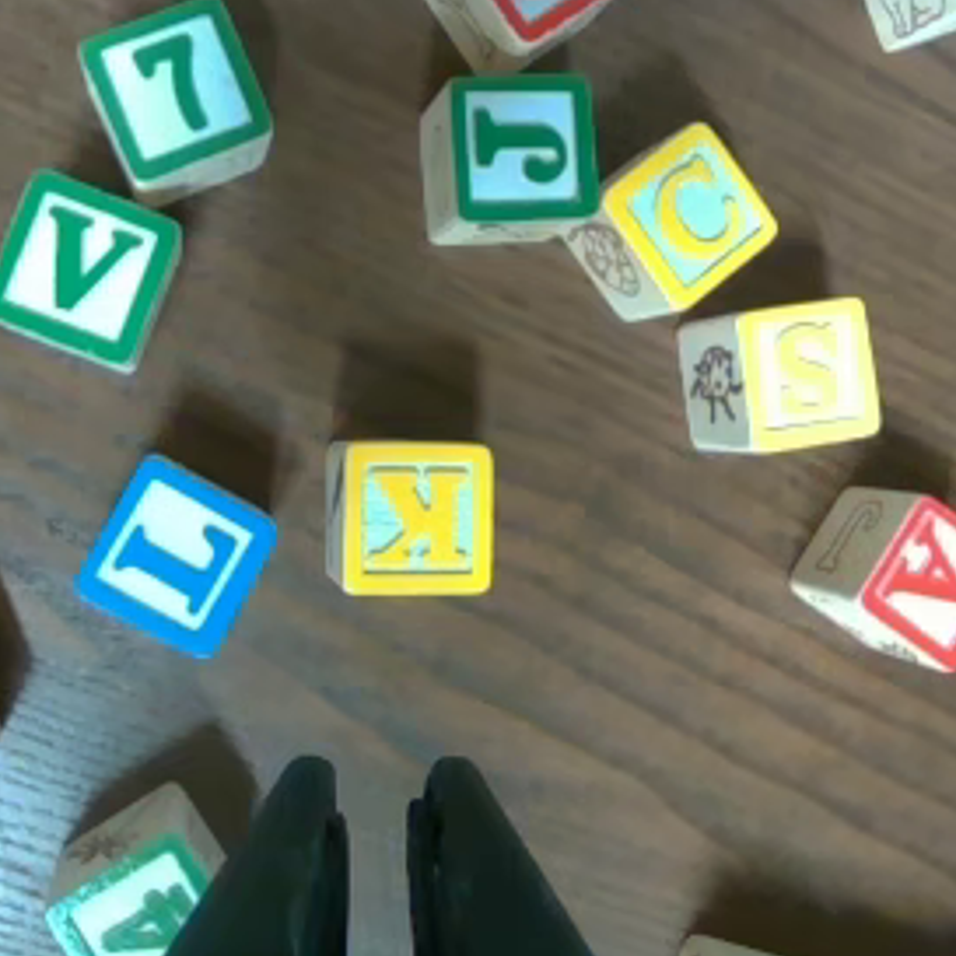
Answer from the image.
Left/right direction to push the yellow cube at pixel (x=411, y=488) to the green-framed cube at pixel (x=92, y=246): left.
The vertical direction in the picture that takes the yellow cube at pixel (x=411, y=488) to the green-framed cube at pixel (x=92, y=246) is up.
